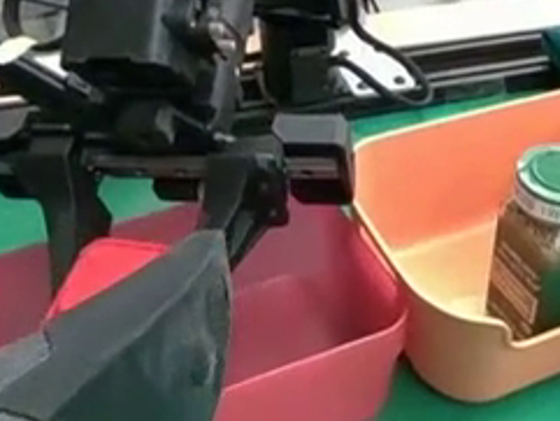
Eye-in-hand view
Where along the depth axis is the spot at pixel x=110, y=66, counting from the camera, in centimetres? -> About 29.6cm.
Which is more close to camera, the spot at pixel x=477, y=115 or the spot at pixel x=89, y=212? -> It's the spot at pixel x=89, y=212.
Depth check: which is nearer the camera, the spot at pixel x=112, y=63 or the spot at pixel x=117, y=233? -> The spot at pixel x=112, y=63 is nearer the lens.
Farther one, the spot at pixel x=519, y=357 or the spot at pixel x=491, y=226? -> The spot at pixel x=491, y=226 is further.
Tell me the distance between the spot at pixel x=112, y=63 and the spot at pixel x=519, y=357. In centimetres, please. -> It comes to 21.5cm.
